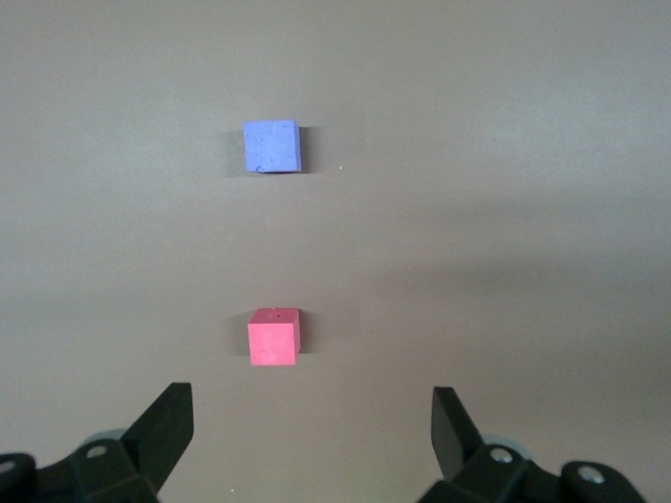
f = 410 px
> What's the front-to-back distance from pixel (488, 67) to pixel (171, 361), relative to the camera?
83 millimetres
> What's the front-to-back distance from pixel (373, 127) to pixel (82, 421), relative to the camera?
87 millimetres
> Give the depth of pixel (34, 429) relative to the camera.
625 millimetres
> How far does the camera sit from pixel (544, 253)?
564 millimetres
